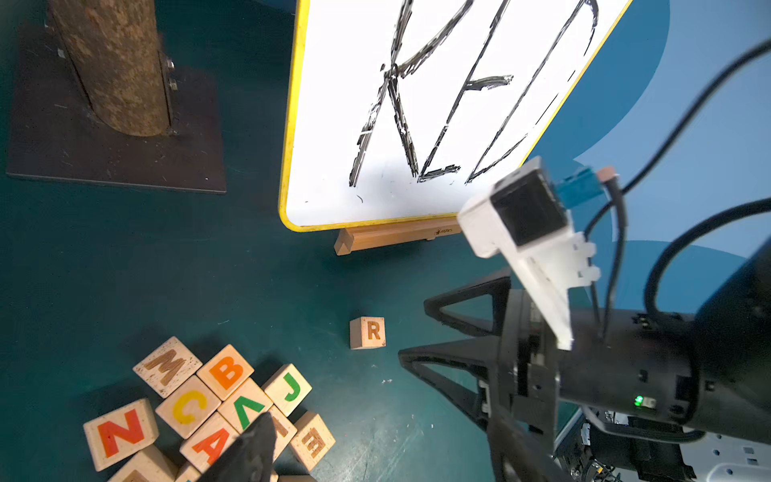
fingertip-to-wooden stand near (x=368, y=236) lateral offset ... 1.3 centimetres left
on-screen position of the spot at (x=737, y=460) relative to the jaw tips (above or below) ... below
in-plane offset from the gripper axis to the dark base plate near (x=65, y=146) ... 25.5 centimetres left, 6.8 centimetres up
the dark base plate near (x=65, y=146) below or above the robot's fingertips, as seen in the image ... above
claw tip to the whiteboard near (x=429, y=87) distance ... 22.9 centimetres
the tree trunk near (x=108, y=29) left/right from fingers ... 17.1 centimetres left
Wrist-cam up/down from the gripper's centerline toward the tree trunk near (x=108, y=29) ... up
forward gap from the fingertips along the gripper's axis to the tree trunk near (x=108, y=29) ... 15.2 centimetres
